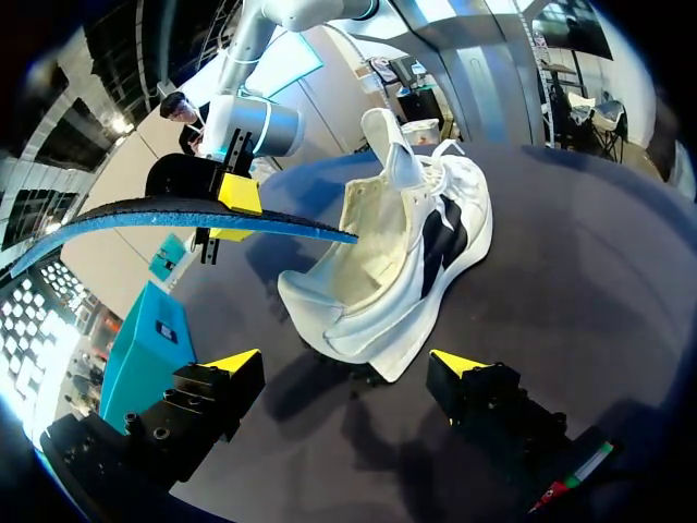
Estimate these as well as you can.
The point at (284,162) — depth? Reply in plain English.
The z-distance from the camera to the point at (284,162) is 2.13 m.
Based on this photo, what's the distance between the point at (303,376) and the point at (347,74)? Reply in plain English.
Taking depth into account, the point at (303,376) and the point at (347,74) are 3.13 m apart.
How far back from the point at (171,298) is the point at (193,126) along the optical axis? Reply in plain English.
The point at (193,126) is farther from the camera than the point at (171,298) by 0.69 m.
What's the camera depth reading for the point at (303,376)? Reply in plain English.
From the lens, the point at (303,376) is about 0.23 m away.
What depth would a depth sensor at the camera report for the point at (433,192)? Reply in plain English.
The point at (433,192) lies at roughly 0.18 m from the camera.
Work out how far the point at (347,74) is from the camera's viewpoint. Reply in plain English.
The point at (347,74) has a depth from the camera of 2.12 m.
